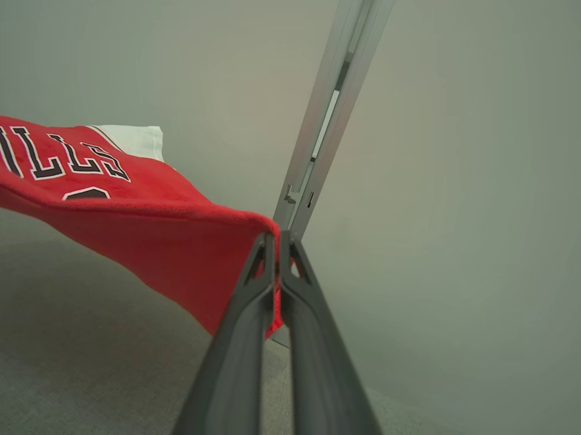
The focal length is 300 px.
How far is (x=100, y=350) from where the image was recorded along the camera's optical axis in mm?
285

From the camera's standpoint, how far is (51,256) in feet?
1.191

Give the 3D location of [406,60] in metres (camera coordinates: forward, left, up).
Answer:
(0.361, -0.138, 0.188)

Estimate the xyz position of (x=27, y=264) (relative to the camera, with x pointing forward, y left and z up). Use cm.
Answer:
(33.7, 32.6, -5.9)

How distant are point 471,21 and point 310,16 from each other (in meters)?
0.188

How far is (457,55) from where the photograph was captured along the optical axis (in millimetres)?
356

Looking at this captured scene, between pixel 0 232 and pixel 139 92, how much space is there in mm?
287

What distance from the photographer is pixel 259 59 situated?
0.387 metres

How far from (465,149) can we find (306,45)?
0.241 metres

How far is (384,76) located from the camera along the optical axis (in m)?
0.376

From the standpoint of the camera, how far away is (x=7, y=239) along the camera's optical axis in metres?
0.357

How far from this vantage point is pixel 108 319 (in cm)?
31.6

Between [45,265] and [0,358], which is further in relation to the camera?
[45,265]

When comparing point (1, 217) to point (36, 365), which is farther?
point (1, 217)

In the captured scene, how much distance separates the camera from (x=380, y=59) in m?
0.368

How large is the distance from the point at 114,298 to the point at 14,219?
21.9 cm

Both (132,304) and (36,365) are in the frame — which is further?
(132,304)

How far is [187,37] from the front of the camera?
0.403 metres

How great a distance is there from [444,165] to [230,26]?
1.100ft

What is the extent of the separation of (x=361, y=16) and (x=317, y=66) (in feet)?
0.237

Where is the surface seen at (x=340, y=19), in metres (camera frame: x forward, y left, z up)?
(0.348, -0.059, 0.233)
